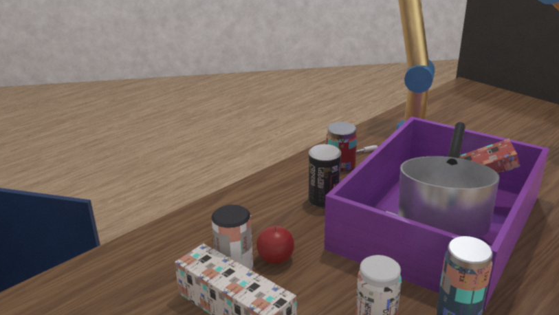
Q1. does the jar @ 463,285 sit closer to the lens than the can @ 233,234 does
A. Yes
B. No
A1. A. Yes

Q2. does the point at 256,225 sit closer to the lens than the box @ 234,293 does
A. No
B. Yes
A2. A. No

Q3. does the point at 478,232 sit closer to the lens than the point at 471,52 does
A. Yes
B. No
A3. A. Yes

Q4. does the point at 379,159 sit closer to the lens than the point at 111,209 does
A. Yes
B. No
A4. A. Yes

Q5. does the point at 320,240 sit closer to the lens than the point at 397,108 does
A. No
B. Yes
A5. B. Yes

